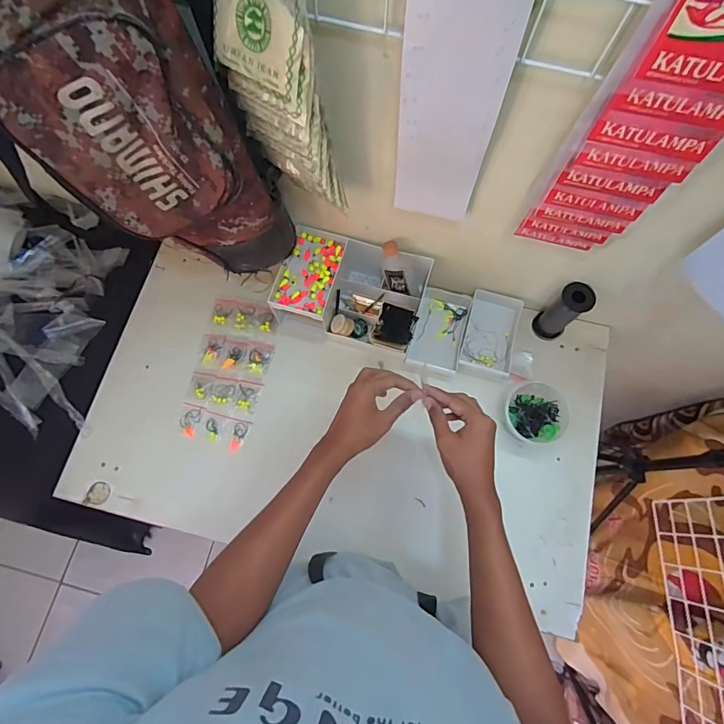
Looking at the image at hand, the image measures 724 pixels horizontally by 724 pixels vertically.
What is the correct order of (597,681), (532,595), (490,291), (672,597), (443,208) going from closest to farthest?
1. (443,208)
2. (532,595)
3. (490,291)
4. (672,597)
5. (597,681)

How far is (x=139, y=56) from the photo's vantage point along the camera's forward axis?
1.092 ft

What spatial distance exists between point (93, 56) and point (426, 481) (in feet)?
2.024

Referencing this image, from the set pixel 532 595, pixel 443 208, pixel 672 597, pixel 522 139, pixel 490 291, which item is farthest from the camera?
pixel 672 597

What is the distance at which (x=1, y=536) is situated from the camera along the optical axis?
1288 millimetres

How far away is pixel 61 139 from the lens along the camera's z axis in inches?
14.40

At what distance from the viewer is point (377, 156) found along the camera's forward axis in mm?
529

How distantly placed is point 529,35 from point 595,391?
545 mm

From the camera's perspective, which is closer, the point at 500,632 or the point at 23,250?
the point at 500,632

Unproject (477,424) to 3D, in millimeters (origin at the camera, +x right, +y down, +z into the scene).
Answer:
(131, 71, 492)

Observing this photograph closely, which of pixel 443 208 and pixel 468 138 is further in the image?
pixel 443 208

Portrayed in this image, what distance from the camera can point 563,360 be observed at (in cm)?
73.8

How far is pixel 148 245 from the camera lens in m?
0.774

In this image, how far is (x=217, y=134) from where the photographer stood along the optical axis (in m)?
0.425

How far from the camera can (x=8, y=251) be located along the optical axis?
2.540 feet

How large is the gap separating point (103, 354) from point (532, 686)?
74.4cm

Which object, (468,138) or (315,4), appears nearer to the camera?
(315,4)

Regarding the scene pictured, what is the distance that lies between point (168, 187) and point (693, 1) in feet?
1.463

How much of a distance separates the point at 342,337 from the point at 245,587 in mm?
420

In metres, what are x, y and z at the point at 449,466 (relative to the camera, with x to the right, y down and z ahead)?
(0.099, 0.119, 0.492)

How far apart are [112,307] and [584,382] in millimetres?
814

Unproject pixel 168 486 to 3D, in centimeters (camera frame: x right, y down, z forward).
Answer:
(-30.3, 19.5, 67.9)

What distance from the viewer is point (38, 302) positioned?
73.2 centimetres
